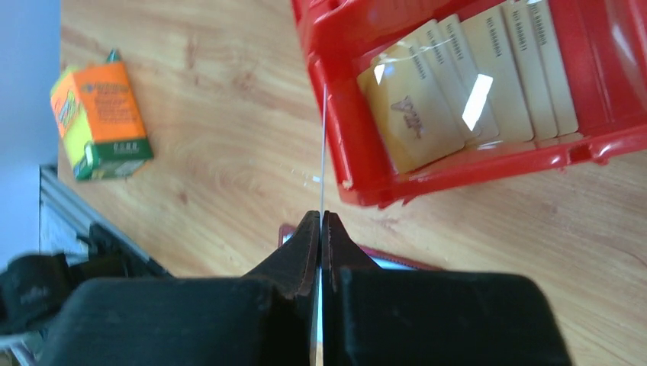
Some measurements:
If the robot picked up the tan credit card located at column 548, row 133 and set it down at the green-and-orange small box located at column 101, row 130, would the object move farther from the camera or closer to the camera?
Answer: Farther
To sit in the horizontal centre of the image, should the green-and-orange small box located at column 101, row 130 move right or left?
Answer: Right
To put the green-and-orange small box located at column 101, row 130 where the tan credit card located at column 548, row 133 is, should it go right or left in the photo?
Answer: Right
